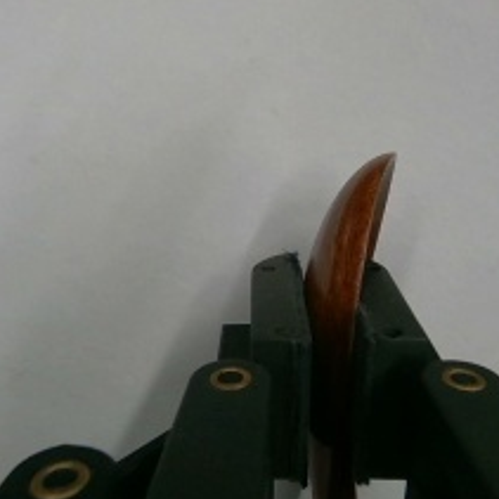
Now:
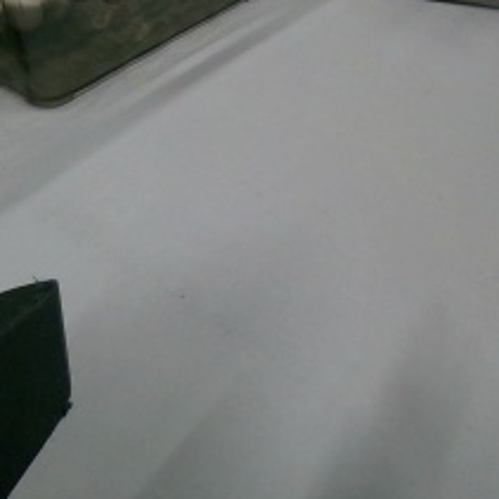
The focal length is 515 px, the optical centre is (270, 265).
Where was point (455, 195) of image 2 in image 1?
[294, 99]
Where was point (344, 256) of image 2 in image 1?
[162, 222]
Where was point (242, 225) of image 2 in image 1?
[20, 210]
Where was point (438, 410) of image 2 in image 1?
hidden
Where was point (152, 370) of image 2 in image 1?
out of view
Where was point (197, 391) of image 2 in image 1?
out of view
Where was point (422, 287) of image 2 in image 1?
[265, 240]
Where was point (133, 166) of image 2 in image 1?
out of view
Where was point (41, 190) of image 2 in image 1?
out of view
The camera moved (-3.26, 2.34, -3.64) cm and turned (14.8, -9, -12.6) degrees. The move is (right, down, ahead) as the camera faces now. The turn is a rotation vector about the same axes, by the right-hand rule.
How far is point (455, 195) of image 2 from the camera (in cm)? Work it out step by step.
In image 1: (294, 99)
Lens distortion: small
Corrected for the turn = (294, 99) rotated by (-14.8, 9, 12.6) degrees = (394, 252)
Parallax in x = 394 - 455 = -61 px
Pixels from centre = 394 - 270 = 124 px
Depth = (focal length * move right - pixels from centre * move ahead) / parallax = (515 * (-3.26) - 124 * (-3.64)) / (-61) = (-1678.9 - (-451.36)) / (-61) = -1227.54 / (-61) = 20.1 cm
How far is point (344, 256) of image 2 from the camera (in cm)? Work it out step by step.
In image 1: (162, 222)
Lens distortion: small
Corrected for the turn = (162, 222) rotated by (-14.8, 9, 12.6) degrees = (241, 341)
Parallax in x = 241 - 344 = -103 px
Pixels from centre = 241 - 270 = -29 px
Depth = (focal length * move right - pixels from centre * move ahead) / parallax = (515 * (-3.26) - (-29) * (-3.64)) / (-103) = (-1678.9 - 105.56) / (-103) = -1784.46 / (-103) = 17.3 cm
